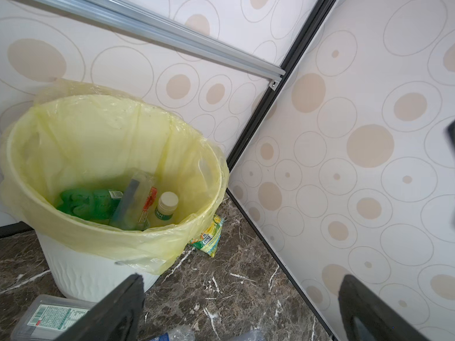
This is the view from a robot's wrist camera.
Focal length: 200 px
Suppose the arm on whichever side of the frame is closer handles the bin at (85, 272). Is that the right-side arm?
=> No.
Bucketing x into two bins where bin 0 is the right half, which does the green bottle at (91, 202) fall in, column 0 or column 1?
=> Column 1.
